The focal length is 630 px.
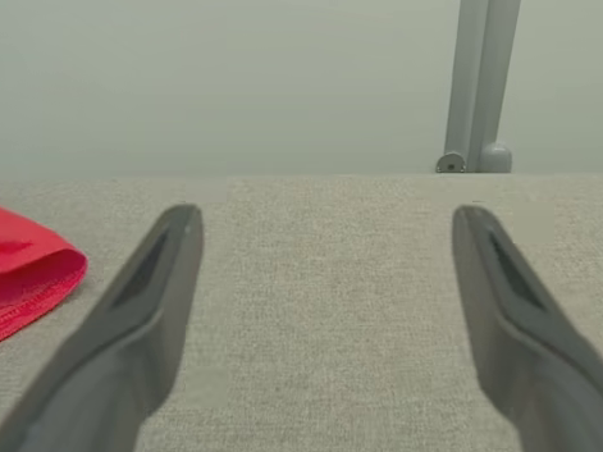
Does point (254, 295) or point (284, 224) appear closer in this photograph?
point (254, 295)

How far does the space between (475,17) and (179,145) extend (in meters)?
0.384

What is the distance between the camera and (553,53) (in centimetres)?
73.1

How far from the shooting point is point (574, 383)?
0.241 feet

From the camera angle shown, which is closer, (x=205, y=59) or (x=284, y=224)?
(x=284, y=224)

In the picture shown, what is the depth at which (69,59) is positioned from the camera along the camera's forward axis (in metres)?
0.716

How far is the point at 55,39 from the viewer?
702mm

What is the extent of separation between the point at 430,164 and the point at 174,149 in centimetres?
32.4

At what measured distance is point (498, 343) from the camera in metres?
0.085

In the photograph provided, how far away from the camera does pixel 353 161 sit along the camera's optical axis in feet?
2.608

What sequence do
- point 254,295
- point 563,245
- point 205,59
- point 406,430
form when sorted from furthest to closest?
point 205,59 > point 563,245 > point 254,295 > point 406,430

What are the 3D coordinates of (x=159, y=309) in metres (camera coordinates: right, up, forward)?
(-0.018, -0.011, 0.081)

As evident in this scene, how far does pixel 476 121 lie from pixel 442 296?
48.8 centimetres

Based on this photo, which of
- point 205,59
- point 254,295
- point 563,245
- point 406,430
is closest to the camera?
point 406,430

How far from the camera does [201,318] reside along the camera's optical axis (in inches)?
12.85

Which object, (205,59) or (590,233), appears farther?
(205,59)

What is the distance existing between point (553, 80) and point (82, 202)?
577 millimetres

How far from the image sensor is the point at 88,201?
439mm

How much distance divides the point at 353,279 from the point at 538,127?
0.533 m

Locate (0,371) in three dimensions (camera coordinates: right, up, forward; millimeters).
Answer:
(-143, -69, 301)

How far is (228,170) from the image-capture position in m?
0.798

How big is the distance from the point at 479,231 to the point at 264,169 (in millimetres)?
709

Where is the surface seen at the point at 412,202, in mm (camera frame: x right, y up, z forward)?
(78, 16, 435)
